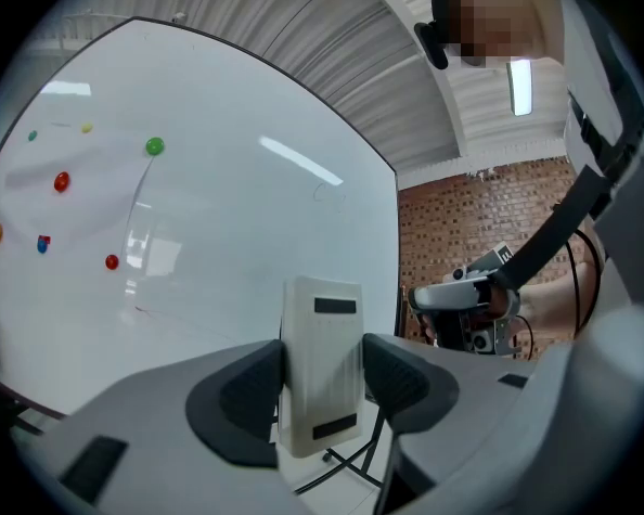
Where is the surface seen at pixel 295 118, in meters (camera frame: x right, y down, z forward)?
(-0.077, -0.397, 0.381)

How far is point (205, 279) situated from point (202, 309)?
0.166ft

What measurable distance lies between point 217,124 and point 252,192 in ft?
0.576

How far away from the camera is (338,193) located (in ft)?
1.542

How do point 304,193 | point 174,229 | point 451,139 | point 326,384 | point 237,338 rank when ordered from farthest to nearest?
1. point 451,139
2. point 304,193
3. point 237,338
4. point 174,229
5. point 326,384

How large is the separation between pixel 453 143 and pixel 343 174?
2354 mm

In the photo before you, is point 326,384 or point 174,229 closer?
point 326,384

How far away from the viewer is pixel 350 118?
5.234 ft

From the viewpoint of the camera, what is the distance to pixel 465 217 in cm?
150.4

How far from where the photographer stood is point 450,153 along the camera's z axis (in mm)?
1650

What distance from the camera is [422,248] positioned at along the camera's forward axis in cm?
185.4

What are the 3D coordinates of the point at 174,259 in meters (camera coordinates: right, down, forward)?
(-0.234, 0.004, 0.208)

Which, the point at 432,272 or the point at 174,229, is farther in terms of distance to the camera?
the point at 432,272

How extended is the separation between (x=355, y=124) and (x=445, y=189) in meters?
1.400

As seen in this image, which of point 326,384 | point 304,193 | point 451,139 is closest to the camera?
point 326,384

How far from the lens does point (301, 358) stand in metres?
0.083

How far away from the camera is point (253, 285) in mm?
293

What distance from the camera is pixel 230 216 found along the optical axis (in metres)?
0.274

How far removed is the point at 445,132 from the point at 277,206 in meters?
2.448

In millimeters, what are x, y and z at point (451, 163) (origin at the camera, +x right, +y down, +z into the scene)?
(1713, -1247, 1645)

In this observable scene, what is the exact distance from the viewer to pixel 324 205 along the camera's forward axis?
0.429m

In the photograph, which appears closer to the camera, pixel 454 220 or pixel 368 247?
pixel 368 247

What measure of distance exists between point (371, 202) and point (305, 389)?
24.18 inches
